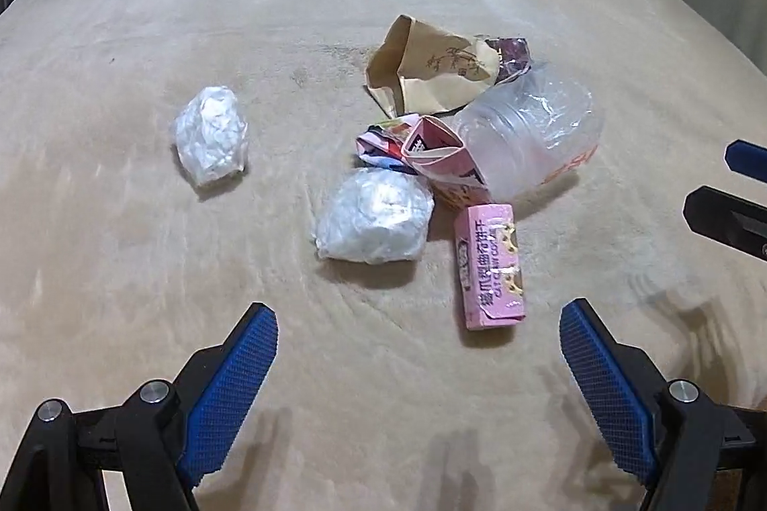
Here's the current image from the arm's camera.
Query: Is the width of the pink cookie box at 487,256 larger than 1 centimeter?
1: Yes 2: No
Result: 1
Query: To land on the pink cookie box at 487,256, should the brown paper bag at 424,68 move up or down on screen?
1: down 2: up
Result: 1
